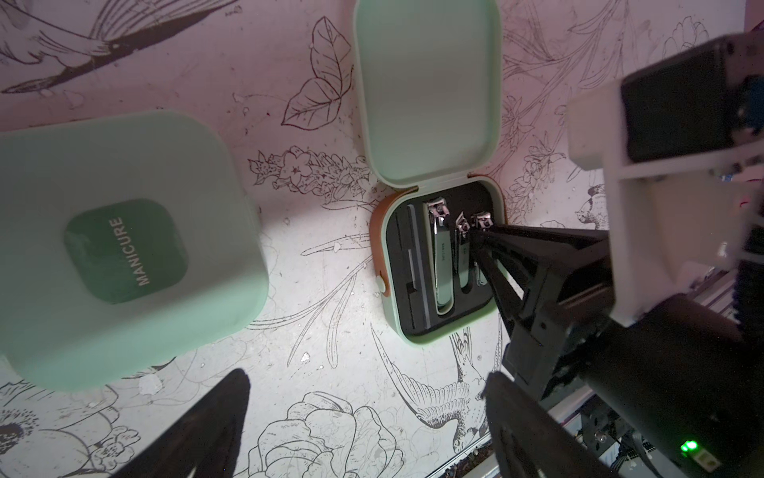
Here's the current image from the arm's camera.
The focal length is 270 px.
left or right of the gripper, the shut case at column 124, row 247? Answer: left
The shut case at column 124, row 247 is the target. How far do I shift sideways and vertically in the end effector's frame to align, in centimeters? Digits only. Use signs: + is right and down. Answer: (-11.0, -2.9)
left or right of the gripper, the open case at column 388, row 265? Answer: right
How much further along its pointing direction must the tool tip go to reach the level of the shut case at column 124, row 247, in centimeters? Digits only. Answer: 4.3
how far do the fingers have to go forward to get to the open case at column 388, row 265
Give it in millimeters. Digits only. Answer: 94
